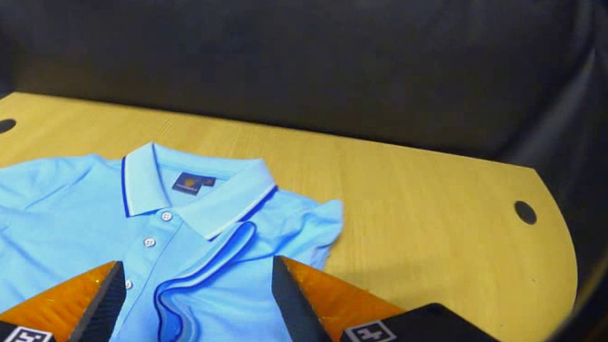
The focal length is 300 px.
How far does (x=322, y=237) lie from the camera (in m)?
0.251

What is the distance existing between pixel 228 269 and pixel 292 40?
11.60 inches

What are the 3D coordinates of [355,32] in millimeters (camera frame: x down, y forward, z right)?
(-185, 321, 76)

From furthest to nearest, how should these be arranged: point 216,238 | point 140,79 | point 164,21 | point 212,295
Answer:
1. point 140,79
2. point 164,21
3. point 216,238
4. point 212,295

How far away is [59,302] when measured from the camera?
74mm

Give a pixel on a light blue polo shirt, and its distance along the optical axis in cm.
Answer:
(55,225), 19.4 cm

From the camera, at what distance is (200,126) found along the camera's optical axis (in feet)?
1.248

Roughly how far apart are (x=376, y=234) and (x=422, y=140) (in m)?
0.225

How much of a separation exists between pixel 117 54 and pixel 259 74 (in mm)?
210

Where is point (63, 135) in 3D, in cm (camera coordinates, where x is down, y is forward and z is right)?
(-5.1, 30.2, -32.9)

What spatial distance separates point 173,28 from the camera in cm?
30.3

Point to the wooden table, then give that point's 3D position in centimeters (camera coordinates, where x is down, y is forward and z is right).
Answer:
(420, 234), at (7.8, 29.5, 13.2)

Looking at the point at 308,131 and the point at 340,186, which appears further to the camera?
the point at 308,131

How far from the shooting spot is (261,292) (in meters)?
0.206

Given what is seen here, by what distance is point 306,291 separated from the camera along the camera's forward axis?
0.393 ft

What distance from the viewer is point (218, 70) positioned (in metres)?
0.351

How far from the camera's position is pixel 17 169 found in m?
0.220

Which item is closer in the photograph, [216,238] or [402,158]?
[216,238]

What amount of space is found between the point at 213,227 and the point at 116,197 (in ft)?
0.342
